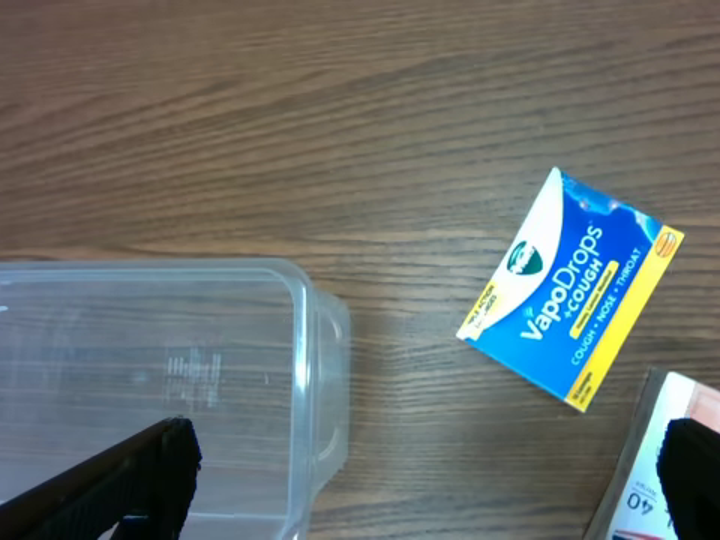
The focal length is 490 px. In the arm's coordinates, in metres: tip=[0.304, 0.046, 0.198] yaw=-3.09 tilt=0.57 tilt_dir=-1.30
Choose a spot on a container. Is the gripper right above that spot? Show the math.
Container: at (104, 347)
Where the gripper would land: (470, 367)
Error right in the image ≈ -0.258 m
Error up in the image ≈ 0.009 m
Image right, in the arm's axes = (cos(yaw), sin(yaw)) = (cos(-3.09), sin(-3.09)) = (-0.999, -0.052)
Image up, in the arm's axes = (-sin(yaw), cos(yaw)) = (0.052, -0.999)
Move = error right * image right + error up * image up = -0.258 * (-0.999, -0.052) + 0.009 * (0.052, -0.999) = (0.258, 0.004) m
New position = tip + move = (0.304, 0.046) + (0.258, 0.004) = (0.562, 0.050) m
Length of the move = sqrt(0.258^2 + 0.004^2) = 0.258 m
Lined up (within 0.02 m)? 0.258 >= 0.02, so no
